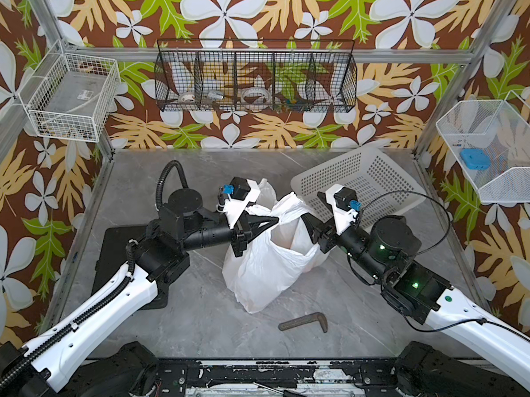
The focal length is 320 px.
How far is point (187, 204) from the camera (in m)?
0.531
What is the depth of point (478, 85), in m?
0.960
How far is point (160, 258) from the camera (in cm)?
53.7
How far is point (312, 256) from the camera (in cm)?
66.0
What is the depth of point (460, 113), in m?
1.042
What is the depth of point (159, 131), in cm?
120.3
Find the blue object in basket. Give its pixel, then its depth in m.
(475, 159), 0.841 m
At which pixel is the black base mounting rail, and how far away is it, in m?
(382, 372), 0.769 m
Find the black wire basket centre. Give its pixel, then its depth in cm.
(213, 74), 100.8 cm
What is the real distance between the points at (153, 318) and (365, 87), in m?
0.940
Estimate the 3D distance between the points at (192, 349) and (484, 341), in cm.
61.3
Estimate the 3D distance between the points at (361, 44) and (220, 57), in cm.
41.0
